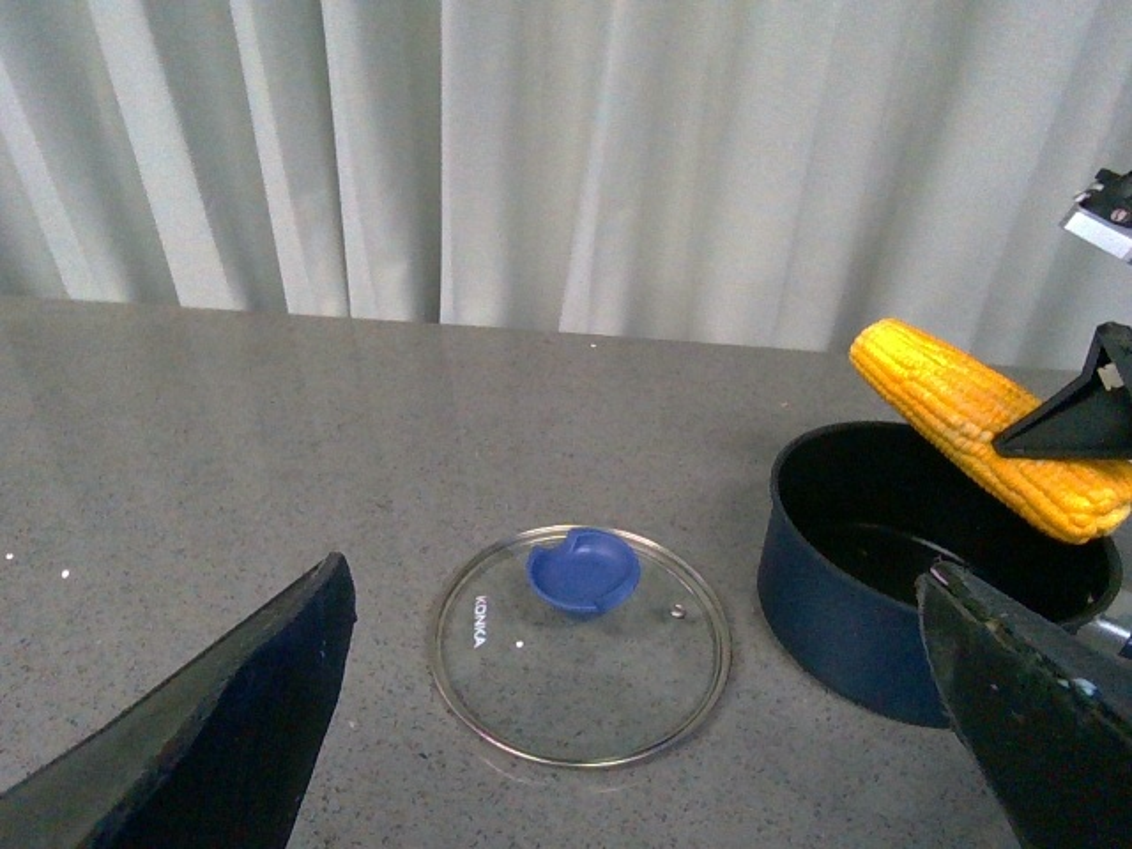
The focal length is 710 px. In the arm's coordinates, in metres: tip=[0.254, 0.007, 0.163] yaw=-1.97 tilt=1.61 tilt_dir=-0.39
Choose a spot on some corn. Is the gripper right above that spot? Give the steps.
Corn: at (991, 425)
Spot straight below the gripper: below the image
Offset right in the image ≈ 0.202 m
Offset up in the image ≈ 0.225 m
Image right, in the arm's axes = (cos(yaw), sin(yaw)) = (cos(-1.97), sin(-1.97)) = (-0.389, -0.921)
Image up, in the arm's axes = (-sin(yaw), cos(yaw)) = (0.921, -0.389)
Move = offset right × image right + offset up × image up = 0.202 × (-0.389, -0.921) + 0.225 × (0.921, -0.389) = (0.129, -0.274) m
Goal = tip + move = (0.254, 0.007) + (0.129, -0.274) = (0.383, -0.267) m
Length of the move = √(0.129² + (-0.274)²) = 0.303 m
Lined up (within 0.02 m)? 0.303 ≥ 0.02, so no
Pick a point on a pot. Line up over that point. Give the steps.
Pot: at (867, 600)
Spot straight below the gripper: below the image
Offset right in the image ≈ 0.135 m
Offset up in the image ≈ 0.171 m
Image right, in the arm's axes = (cos(yaw), sin(yaw)) = (cos(-1.97), sin(-1.97)) = (-0.389, -0.921)
Image up, in the arm's axes = (-sin(yaw), cos(yaw)) = (0.921, -0.389)
Move = offset right × image right + offset up × image up = 0.135 × (-0.389, -0.921) + 0.171 × (0.921, -0.389) = (0.105, -0.191) m
Goal = tip + move = (0.254, 0.007) + (0.105, -0.191) = (0.359, -0.184) m
Length of the move = √(0.105² + (-0.191)²) = 0.218 m
Already lined up (within 0.02 m)? 0.218 ≥ 0.02, so no
